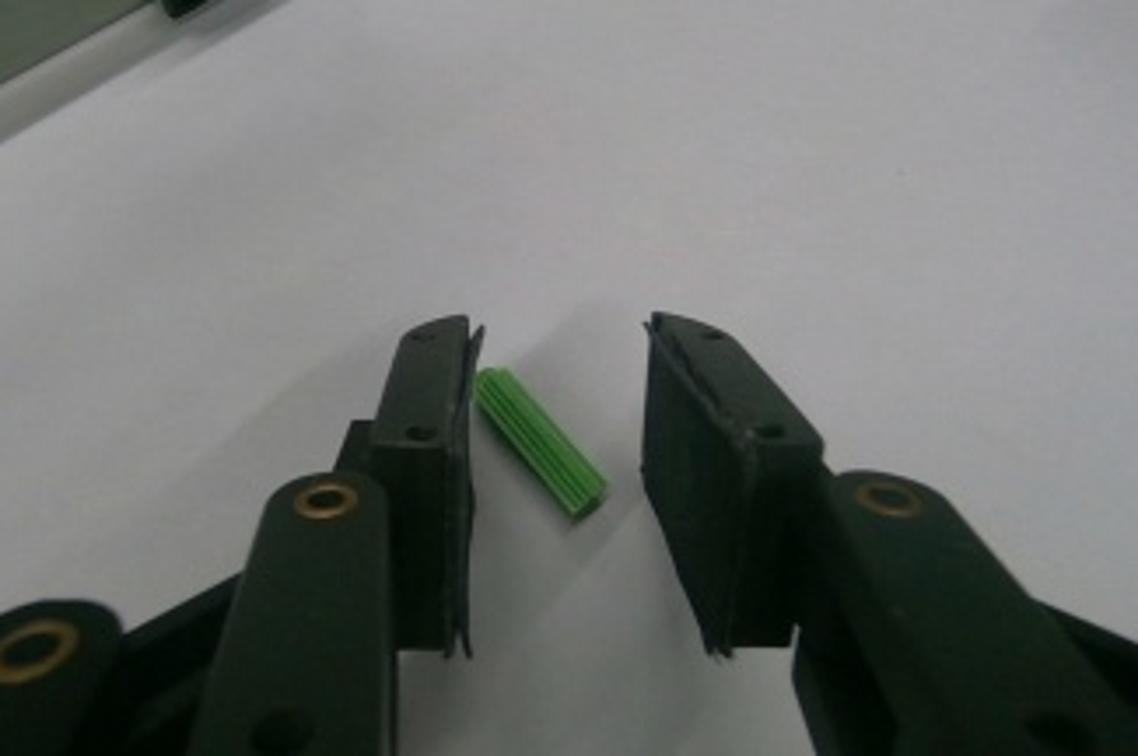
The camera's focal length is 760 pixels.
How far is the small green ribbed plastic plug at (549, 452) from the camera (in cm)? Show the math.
True span ≈ 2.6 cm
Edges: (483, 370), (593, 506)
Apparent span = sqrt((593 - 483)^2 + (506 - 370)^2) = 175 px
Depth = focal length * true span / apparent span = 760 * 2.6 / 175 = 11.3 cm
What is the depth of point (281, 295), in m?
0.126
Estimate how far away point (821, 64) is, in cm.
15.8
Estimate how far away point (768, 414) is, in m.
0.073
